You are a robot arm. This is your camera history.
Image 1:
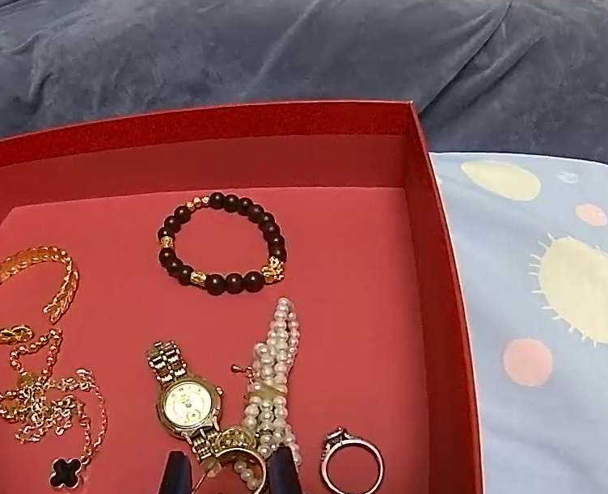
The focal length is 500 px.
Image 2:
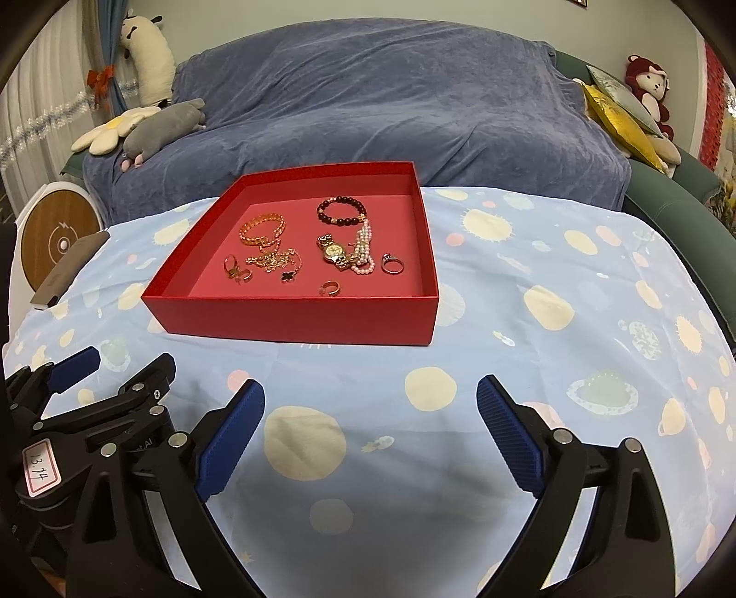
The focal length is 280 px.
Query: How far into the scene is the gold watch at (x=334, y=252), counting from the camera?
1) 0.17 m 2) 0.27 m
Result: 2
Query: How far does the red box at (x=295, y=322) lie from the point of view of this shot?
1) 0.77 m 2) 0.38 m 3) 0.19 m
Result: 3
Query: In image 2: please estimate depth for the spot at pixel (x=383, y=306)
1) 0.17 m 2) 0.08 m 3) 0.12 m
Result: 1
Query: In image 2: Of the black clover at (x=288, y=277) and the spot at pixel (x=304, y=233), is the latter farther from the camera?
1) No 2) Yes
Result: 2
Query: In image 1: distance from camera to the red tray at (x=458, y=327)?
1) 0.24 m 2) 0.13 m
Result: 2
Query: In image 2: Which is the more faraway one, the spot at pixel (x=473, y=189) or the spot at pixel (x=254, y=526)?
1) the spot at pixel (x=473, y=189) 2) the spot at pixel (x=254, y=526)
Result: 1
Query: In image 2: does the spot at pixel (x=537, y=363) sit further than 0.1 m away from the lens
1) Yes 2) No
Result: 1
